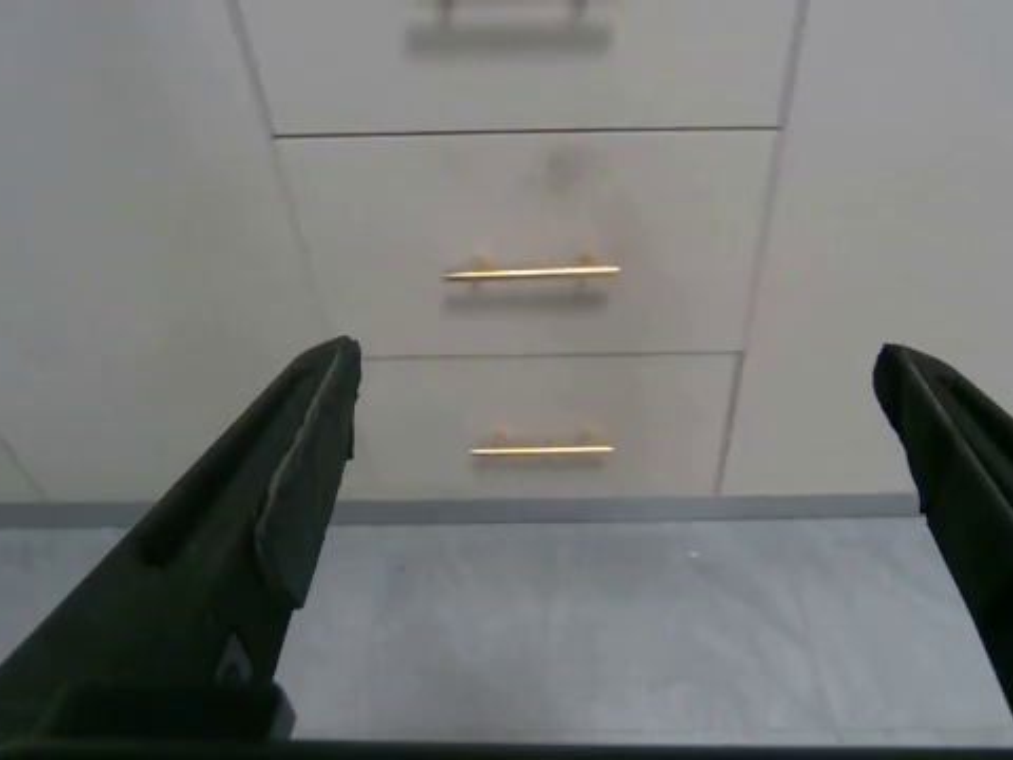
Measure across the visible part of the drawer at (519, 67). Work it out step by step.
Actual span ≈ 38.8 cm
Opposite edges: (258, 67), (784, 67)
Span in pixels = 784 - 258 = 526 px
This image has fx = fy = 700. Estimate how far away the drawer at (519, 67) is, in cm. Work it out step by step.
Distance = focal length × actual span / span in pixels = 700 × 38.8 / 526 = 51.6 cm
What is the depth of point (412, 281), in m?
0.624
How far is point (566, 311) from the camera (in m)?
0.646
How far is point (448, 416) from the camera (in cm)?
73.1
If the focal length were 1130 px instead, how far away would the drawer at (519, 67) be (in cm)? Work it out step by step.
Distance = focal length × actual span / span in pixels = 1130 × 38.8 / 526 = 83.4 cm
